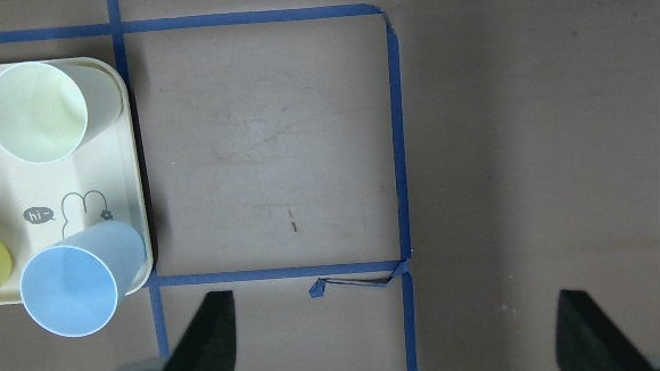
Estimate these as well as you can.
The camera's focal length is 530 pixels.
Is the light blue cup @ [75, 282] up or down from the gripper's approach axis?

down

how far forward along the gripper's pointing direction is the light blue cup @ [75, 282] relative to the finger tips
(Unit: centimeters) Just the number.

28.8

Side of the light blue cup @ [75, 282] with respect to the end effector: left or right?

left

